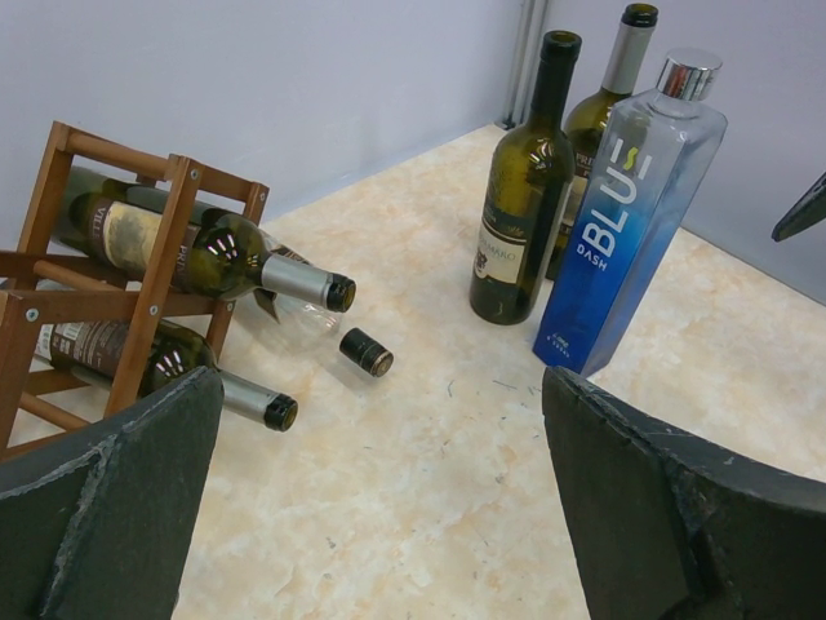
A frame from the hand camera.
### If you counted objects on each side of the photo's vertical midline, which side's count, right or left, would leave out the dark wooden wine rack at (7, 390)?
right

### Cutting the photo along a vertical line between the black cap at (360, 348) and the green wine bottle at (227, 265), which half, left or right, would the black cap at (360, 348) end up in?
right

### If the picture were rotated 90 degrees to the right, would the black cap at (360, 348) sit above or below the green wine bottle at (227, 265)?
below

